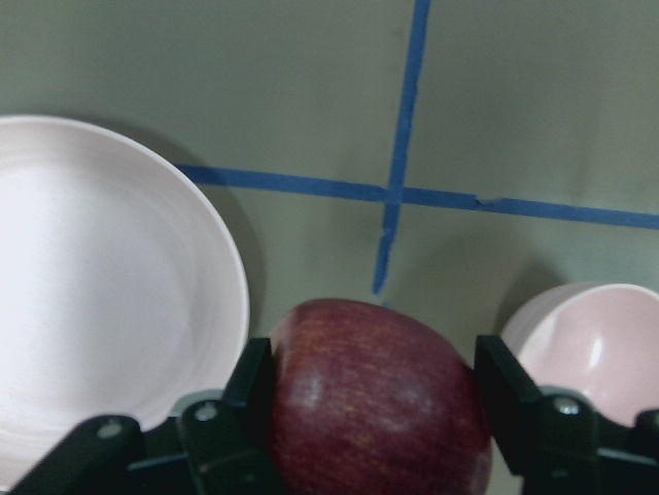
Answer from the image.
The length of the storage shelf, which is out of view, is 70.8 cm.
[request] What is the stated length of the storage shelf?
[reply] The stated length of the storage shelf is 70.8 cm.
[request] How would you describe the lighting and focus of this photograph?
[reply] Dim lighting, slightly soft focus
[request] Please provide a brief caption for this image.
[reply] Dark red round object between gripper fingers
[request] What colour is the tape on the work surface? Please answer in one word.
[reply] Blue
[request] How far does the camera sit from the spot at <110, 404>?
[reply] 276 mm.
